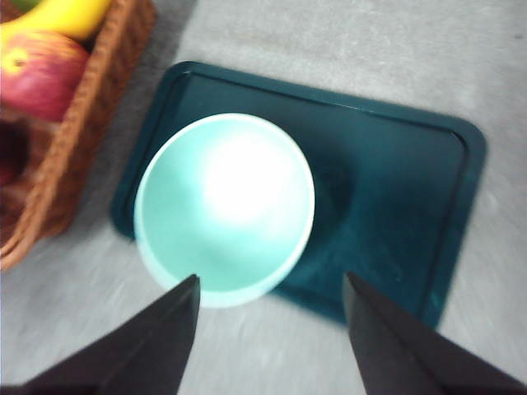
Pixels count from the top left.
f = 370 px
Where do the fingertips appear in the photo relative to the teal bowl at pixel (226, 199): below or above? Below.
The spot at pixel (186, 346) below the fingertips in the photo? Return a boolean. True.
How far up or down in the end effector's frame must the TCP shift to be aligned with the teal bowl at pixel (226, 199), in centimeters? Down 3.7 centimeters.
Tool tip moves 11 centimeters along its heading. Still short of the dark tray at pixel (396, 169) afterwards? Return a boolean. True
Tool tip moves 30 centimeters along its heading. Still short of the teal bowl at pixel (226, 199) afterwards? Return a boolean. False
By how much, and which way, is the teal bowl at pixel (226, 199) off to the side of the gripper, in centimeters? Left 3.6 centimeters.
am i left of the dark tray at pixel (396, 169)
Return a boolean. True
